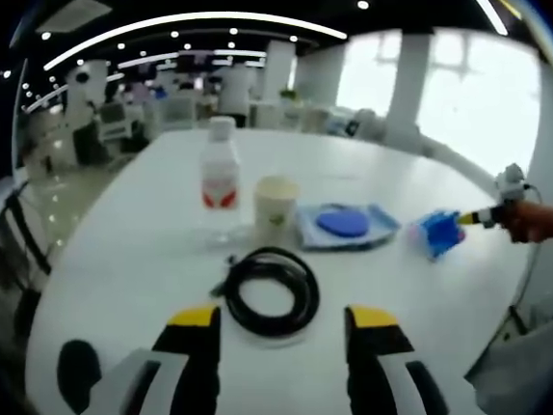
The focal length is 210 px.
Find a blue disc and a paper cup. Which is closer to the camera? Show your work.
Blue disc: at (344, 223), depth ≈ 36.0 cm
Paper cup: at (276, 190), depth ≈ 29.0 cm
Comparison: 29.0 < 36.0
Closer: paper cup
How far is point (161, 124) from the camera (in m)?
1.83
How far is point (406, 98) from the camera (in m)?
2.12
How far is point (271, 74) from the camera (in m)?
4.28
